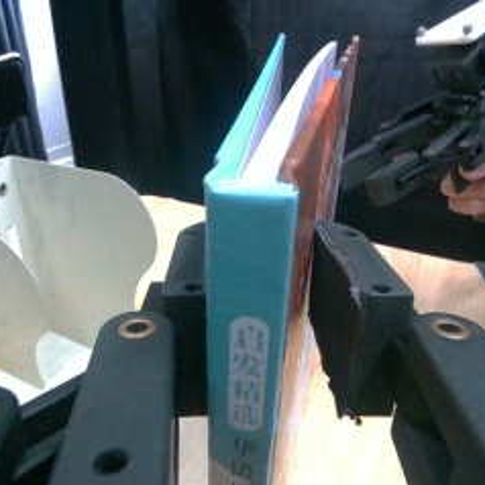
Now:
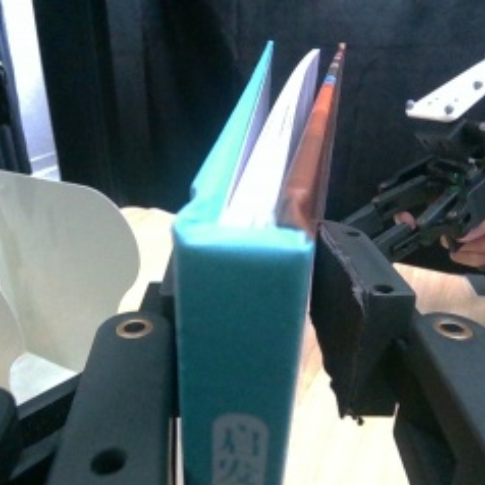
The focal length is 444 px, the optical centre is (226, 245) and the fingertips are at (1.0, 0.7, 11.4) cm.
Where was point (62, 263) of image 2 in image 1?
[83, 247]
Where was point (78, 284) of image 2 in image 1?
[98, 267]
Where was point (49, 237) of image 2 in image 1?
[71, 222]
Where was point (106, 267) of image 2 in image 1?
[125, 252]
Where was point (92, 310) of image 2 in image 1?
[112, 292]
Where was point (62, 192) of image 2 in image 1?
[84, 179]
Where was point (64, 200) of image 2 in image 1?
[85, 187]
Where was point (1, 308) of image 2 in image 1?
[27, 288]
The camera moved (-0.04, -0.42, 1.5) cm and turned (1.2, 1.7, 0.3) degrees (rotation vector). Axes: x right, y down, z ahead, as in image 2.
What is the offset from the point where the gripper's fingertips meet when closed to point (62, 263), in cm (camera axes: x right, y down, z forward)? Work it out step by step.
Same point in image 1: (83, 247)
Lens distortion: small
Without the rotation = (83, 247) rotated by (-1.2, -1.7, -0.3) degrees = (68, 257)
Parallax in x = 68 − 62 = 6 px, too small to triangulate
Estimated depth ≈ 32.5 cm
Right of the camera = (x − centre x) × depth / focal length = (62 − 226) × 32.5 / 444 = -12.0 cm
Down from the camera = (y − centre y) × depth / focal length = (263 − 245) × 32.5 / 444 = 1.3 cm
From the fingertips = (right, down, depth) − fingertips = (-12.0, 1.3, 32.5) − (1.0, 0.7, 11.4) = (-13.0, 0.6, 21.1) cm
Between the fingers? no
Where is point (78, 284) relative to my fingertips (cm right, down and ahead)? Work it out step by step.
Same point in image 1: (98, 267)
Lens distortion: small
Without the rotation = (98, 267) rotated by (-1.2, -1.7, -0.3) degrees = (84, 277)
Parallax in y = 277 − 284 = -7 px, too small to triangulate
Estimated depth ≈ 32.6 cm
Right of the camera = (x − centre x) × depth / focal length = (78 − 226) × 32.6 / 444 = -10.9 cm
Down from the camera = (y − centre y) × depth / focal length = (284 − 245) × 32.6 / 444 = 2.9 cm
From the fingertips = (right, down, depth) − fingertips = (-10.9, 2.9, 32.6) − (1.0, 0.7, 11.4) = (-11.9, 2.2, 21.2) cm
Between the fingers? no
